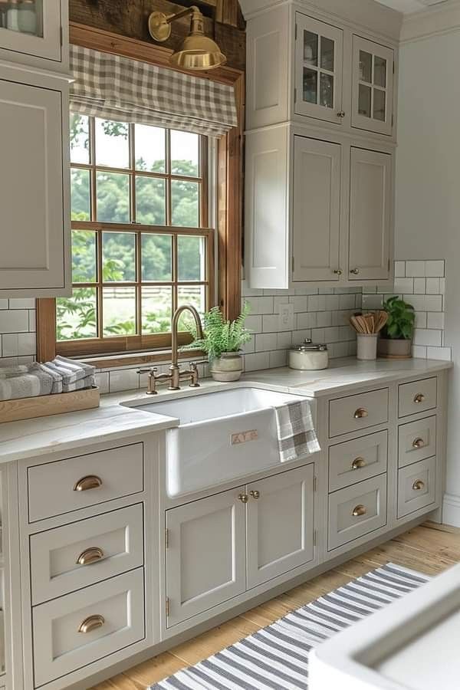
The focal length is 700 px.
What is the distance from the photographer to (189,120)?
11.2 feet

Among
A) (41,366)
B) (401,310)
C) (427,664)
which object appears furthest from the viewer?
(401,310)

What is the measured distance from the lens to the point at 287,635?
289 cm

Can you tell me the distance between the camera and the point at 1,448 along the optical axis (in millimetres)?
2127

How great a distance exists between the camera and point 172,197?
3.50 m

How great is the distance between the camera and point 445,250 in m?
4.15

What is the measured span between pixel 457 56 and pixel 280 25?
1178mm

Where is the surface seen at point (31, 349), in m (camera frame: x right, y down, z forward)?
(-0.81, 0.02, 2.88)

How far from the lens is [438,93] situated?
410 centimetres

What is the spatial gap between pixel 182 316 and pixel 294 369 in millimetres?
716

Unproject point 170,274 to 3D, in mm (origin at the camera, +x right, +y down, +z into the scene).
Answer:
(-297, -351, 3510)

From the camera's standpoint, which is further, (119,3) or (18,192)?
(119,3)

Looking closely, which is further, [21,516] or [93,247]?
[93,247]

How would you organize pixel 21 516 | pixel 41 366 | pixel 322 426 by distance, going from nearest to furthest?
pixel 21 516
pixel 41 366
pixel 322 426

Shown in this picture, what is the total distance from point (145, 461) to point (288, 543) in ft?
3.21

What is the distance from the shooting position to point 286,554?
316 cm

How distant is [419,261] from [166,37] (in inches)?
78.5

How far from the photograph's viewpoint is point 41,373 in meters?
2.67

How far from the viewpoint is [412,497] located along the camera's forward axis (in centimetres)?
400

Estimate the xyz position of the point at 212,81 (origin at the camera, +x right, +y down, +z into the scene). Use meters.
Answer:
(-0.09, -1.30, 3.48)

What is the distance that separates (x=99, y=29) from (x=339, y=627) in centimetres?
274

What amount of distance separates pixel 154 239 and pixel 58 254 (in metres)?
0.97
